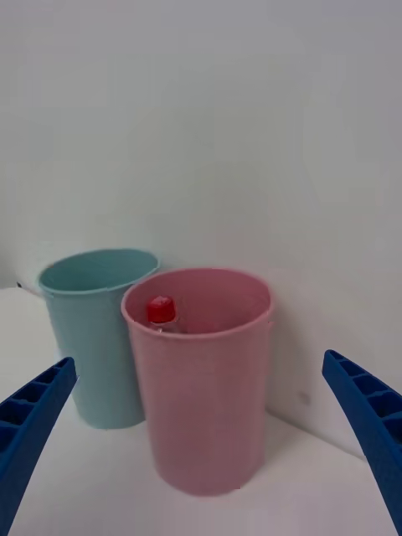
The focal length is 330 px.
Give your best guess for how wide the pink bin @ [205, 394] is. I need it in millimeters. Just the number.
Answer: 139
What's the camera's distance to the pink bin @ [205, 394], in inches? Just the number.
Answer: 12.3
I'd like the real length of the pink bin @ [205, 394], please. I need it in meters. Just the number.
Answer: 0.263
